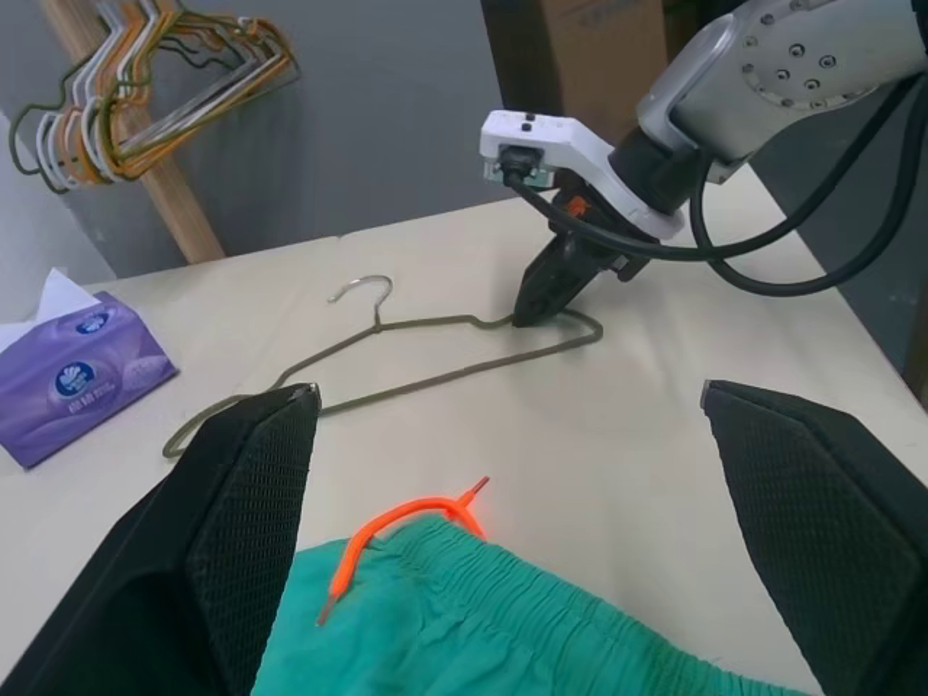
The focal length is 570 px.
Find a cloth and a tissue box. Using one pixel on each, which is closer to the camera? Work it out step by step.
Cloth: pixel (442, 615), depth: about 19.9 cm
Tissue box: pixel (84, 363), depth: about 40.7 cm
Depths: 19.9 < 40.7
Closer: cloth
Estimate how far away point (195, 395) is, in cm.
41.2
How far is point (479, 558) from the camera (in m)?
0.209
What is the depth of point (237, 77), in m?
0.621
